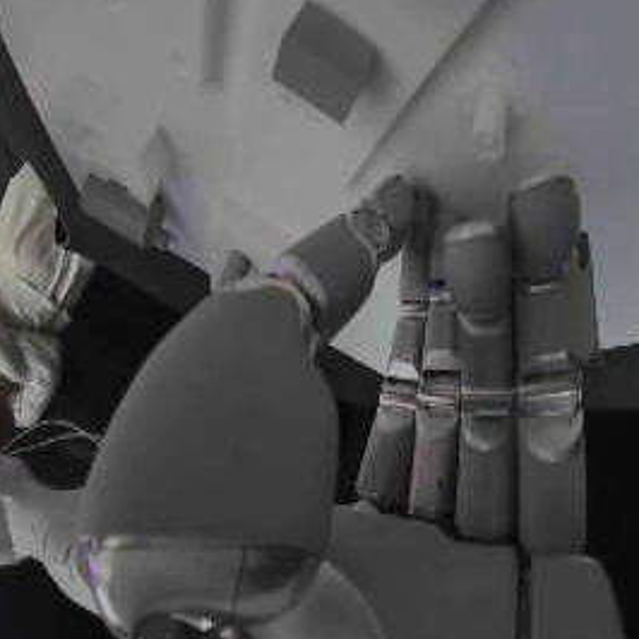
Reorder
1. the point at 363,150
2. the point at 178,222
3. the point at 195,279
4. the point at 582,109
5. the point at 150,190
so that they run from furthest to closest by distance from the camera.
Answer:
the point at 195,279 > the point at 178,222 > the point at 150,190 > the point at 363,150 > the point at 582,109

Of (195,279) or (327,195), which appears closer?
(327,195)

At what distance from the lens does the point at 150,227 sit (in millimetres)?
213

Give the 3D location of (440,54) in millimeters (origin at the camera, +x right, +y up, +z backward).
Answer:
(30, 55, -70)

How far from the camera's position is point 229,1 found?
0.084 metres

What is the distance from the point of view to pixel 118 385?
3.158 ft

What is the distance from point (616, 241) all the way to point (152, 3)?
7.19 inches

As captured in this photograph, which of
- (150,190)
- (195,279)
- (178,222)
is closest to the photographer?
(150,190)

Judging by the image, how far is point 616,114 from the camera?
0.202 feet

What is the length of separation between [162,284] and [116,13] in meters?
0.428

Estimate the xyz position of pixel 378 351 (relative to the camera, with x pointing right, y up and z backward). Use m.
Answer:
(0.058, -0.026, -0.318)

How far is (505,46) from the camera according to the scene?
0.066 m

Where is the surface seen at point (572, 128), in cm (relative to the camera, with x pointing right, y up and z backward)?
(7.4, 4.6, -7.3)

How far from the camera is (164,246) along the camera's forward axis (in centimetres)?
28.5

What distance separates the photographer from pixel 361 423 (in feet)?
4.289

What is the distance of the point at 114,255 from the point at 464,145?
518mm

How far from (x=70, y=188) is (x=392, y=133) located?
382 mm

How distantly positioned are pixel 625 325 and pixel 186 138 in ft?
0.788

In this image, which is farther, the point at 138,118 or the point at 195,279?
the point at 195,279

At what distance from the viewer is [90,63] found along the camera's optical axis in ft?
0.385

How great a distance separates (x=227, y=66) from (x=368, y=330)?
20.3 cm

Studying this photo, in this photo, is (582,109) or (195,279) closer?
(582,109)

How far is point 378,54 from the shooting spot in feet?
0.254
